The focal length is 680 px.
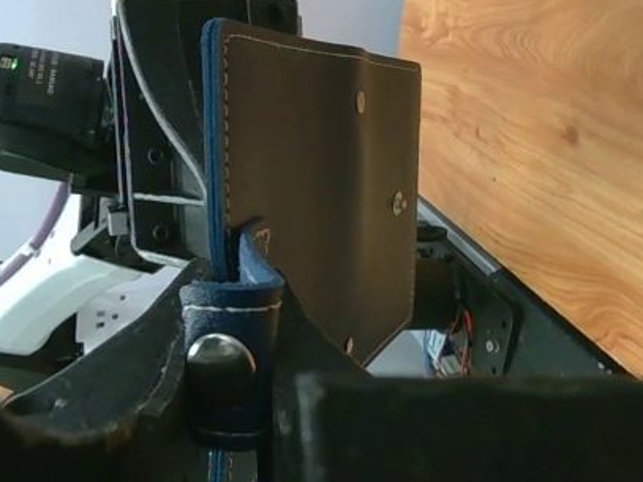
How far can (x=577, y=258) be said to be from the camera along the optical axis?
45.4 centimetres

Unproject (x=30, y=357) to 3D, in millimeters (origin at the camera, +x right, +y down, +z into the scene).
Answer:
(-235, 94, 535)

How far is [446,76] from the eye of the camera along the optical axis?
0.638 meters

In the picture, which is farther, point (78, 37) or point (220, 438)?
point (78, 37)

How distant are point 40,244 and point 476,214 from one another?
351mm

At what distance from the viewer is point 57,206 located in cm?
45.9

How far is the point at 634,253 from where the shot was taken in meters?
0.402

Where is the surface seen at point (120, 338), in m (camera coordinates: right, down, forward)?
(-0.030, 0.014, 0.100)

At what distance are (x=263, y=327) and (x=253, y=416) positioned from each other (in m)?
0.014

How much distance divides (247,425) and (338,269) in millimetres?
95

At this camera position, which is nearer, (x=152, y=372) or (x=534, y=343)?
(x=152, y=372)

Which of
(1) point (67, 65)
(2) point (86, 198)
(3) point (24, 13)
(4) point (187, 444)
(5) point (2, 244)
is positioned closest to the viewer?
(4) point (187, 444)

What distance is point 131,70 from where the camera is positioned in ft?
0.806

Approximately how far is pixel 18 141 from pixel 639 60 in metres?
0.342

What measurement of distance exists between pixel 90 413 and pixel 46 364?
518 millimetres

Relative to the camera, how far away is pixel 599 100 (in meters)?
0.429

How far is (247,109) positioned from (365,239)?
0.075 metres

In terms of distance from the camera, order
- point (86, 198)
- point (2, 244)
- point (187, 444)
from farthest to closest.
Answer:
1. point (2, 244)
2. point (86, 198)
3. point (187, 444)

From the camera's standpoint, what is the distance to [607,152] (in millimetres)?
424

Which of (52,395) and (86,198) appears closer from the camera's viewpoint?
(52,395)

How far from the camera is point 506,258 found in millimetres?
541

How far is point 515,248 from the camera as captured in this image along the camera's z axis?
1.730ft

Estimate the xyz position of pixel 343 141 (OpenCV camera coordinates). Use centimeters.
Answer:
(0.6, -2.7, 18.2)
